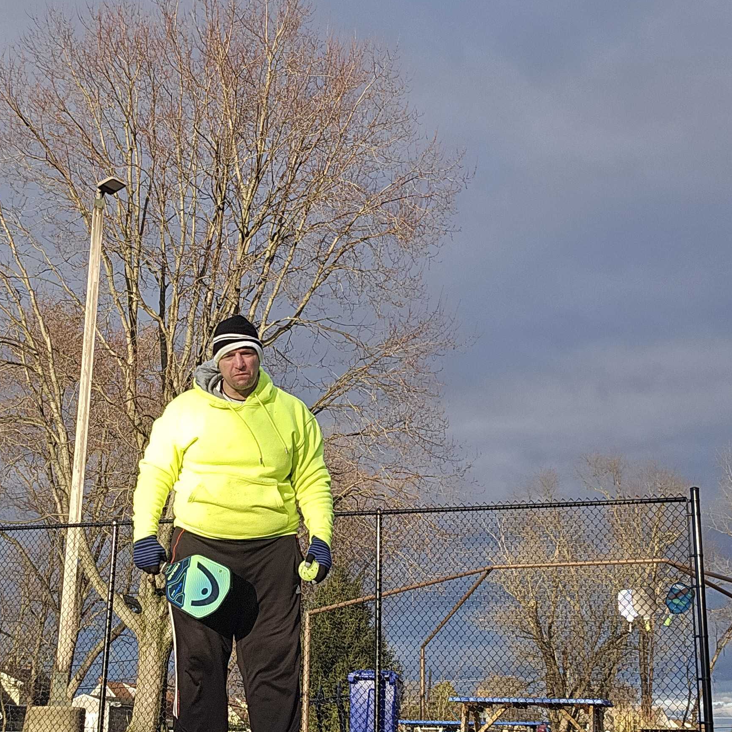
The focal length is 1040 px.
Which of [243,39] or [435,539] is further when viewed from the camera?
[243,39]

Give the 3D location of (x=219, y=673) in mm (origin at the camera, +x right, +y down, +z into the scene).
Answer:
(-531, 1113, 3702)

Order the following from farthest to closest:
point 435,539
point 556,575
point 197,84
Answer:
1. point 556,575
2. point 197,84
3. point 435,539

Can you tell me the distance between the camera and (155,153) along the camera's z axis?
15.0 meters

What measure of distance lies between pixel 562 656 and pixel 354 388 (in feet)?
18.0

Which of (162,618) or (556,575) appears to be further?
(556,575)

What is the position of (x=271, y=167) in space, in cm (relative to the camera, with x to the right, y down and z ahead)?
(-138, -290, 1519)

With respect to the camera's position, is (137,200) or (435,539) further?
(137,200)

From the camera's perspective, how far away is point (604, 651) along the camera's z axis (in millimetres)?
15128

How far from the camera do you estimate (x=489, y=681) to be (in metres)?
11.2

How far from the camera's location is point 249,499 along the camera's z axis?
3721mm

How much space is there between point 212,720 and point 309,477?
3.14 ft

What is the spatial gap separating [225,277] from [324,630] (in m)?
5.25

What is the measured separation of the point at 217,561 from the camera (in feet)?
12.0

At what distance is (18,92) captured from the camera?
15.1m

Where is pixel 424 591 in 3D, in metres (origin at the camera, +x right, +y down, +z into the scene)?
(0.55, 2.11, 9.65)

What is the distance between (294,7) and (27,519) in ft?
33.4

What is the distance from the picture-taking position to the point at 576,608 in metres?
19.2

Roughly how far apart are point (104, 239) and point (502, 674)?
8422mm

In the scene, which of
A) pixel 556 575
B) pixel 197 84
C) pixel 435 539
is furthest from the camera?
pixel 556 575

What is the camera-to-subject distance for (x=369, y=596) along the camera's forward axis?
34.0 ft

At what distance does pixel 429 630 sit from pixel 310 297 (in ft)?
23.2

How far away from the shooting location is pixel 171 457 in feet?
12.6
